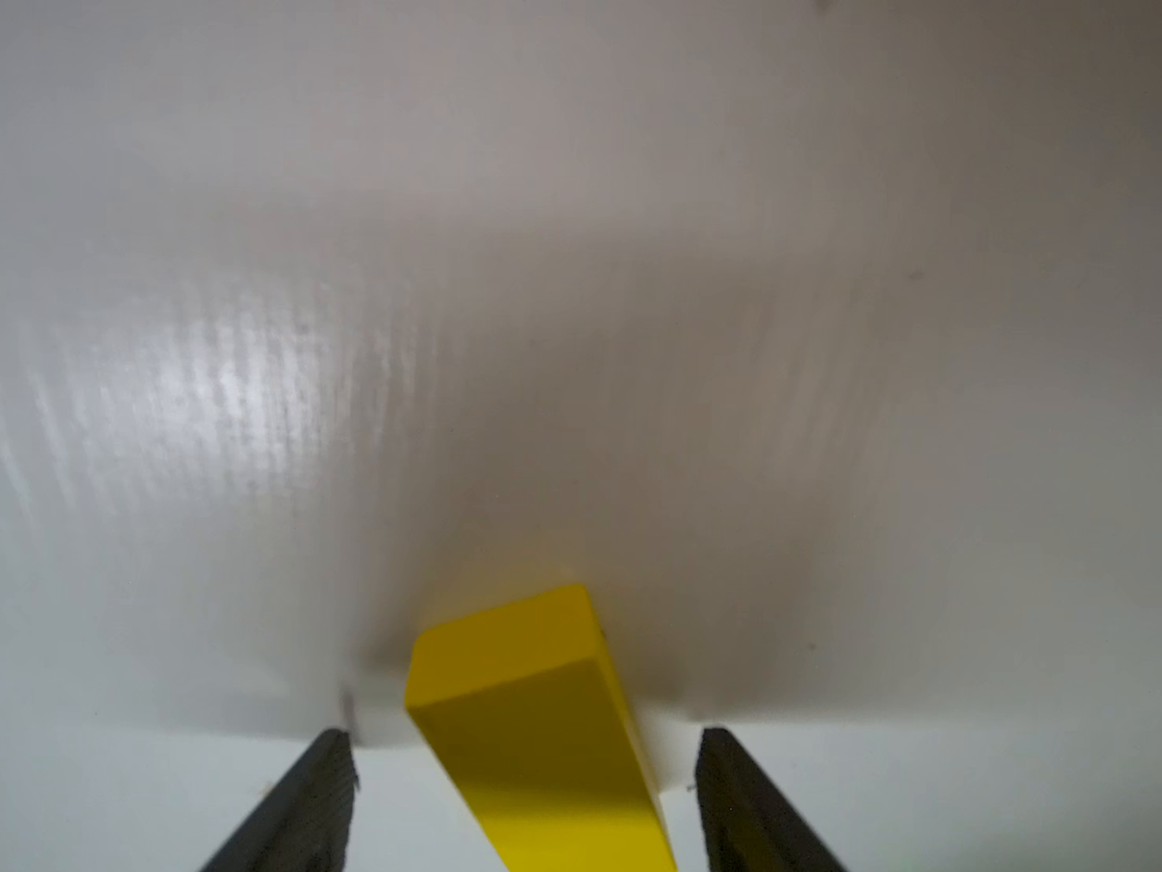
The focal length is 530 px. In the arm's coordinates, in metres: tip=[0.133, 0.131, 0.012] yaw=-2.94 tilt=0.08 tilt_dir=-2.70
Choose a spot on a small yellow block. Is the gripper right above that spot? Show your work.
Small yellow block: pixel (540, 736)
Where the gripper would land: (514, 771)
Offset right in the picture ~ 0.003 m
Offset up in the picture ~ 0.016 m
Picture right, in the arm's axes = (cos(yaw), sin(yaw)) = (cos(-2.94), sin(-2.94)) = (-0.980, -0.200)
Picture up, in the arm's axes = (-sin(yaw), cos(yaw)) = (0.200, -0.980)
Move = offset right * picture right + offset up * picture up = 0.003 * (-0.980, -0.200) + 0.016 * (0.200, -0.980) = (0.000, -0.016) m
New position = tip + move = (0.133, 0.131) + (0.000, -0.016) = (0.133, 0.115) m
Length of the move = sqrt(0.000**2 + (-0.016)**2) = 0.016 m
Lined up (within 0.02 m)? 0.016 < 0.02, so yes
